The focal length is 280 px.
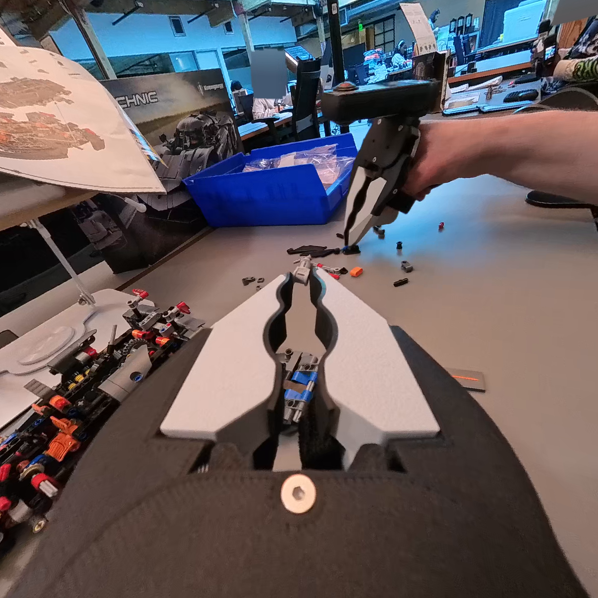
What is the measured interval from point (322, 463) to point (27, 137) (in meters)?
0.415

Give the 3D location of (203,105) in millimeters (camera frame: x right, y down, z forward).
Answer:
(-194, -393, 570)

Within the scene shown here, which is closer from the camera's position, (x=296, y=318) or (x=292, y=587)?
(x=292, y=587)

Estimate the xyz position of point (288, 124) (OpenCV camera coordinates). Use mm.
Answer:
(-93, -1652, 2654)

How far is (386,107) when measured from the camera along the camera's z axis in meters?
0.280

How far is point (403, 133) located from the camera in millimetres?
296

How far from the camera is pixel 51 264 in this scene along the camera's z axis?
1.030 metres

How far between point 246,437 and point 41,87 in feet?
1.572

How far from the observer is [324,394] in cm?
7.1

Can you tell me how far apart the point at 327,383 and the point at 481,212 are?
441 millimetres

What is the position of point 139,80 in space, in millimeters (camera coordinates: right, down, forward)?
(-257, -353, 453)

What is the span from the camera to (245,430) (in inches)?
2.64

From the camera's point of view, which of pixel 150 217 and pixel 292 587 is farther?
pixel 150 217

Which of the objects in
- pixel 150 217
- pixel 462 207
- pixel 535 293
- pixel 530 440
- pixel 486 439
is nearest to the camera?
pixel 486 439

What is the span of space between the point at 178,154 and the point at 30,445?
1.656ft

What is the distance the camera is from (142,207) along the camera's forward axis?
335 millimetres

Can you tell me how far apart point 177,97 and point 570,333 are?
26.10 inches

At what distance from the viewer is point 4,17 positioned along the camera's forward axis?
495.8 cm

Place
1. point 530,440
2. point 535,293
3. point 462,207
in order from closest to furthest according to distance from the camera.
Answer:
point 530,440 → point 535,293 → point 462,207

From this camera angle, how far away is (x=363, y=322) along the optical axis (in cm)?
9.6

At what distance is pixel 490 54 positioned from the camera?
158.51 inches

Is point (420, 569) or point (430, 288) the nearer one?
point (420, 569)

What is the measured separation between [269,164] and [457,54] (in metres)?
5.553
